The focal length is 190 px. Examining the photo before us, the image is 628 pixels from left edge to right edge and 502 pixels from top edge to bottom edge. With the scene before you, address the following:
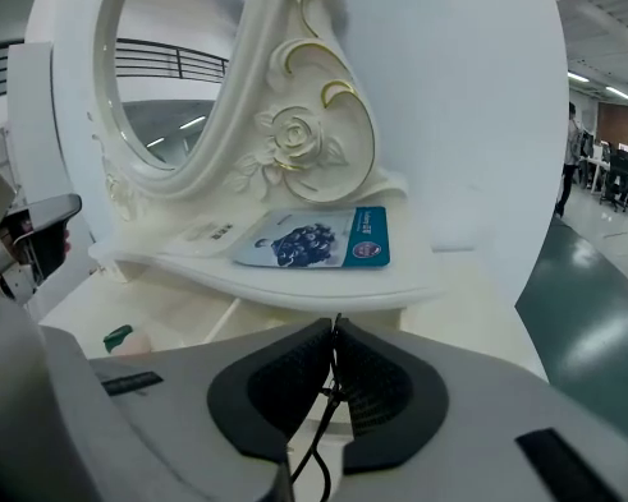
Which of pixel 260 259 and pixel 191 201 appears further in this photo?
pixel 191 201

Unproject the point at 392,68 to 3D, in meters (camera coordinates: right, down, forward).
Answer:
(0.080, -0.194, 0.140)

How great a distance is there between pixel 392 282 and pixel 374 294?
15mm

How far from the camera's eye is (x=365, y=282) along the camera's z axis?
0.129 metres

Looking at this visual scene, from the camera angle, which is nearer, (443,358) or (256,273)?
(443,358)

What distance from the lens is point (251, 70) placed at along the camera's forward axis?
0.150 m

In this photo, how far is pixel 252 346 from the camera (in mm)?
80

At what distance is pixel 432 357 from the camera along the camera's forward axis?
0.065m

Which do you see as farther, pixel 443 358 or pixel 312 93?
pixel 312 93

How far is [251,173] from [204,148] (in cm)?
7.5

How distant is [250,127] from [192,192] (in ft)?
0.492

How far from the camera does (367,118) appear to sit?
0.511ft

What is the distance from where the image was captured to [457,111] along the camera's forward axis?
5.88 inches

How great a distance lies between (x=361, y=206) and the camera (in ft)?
0.715

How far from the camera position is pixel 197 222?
290 millimetres

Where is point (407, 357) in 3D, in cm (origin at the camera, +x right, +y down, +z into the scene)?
(3.5, 4.3, 6.7)

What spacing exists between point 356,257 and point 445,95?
210 mm

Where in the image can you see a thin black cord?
(326, 479)
